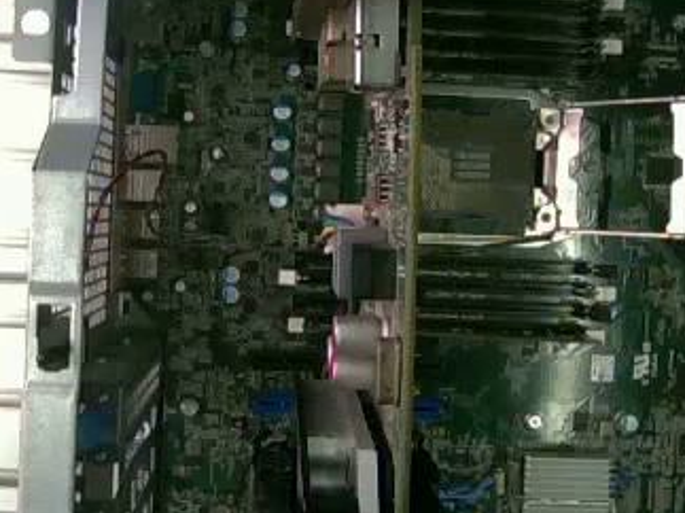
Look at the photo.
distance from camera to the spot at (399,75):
13.0cm.
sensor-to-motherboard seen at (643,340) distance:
41.1cm.
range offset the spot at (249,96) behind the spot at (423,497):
26.9cm.
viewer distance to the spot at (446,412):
40.8cm.
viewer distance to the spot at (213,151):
39.5cm.
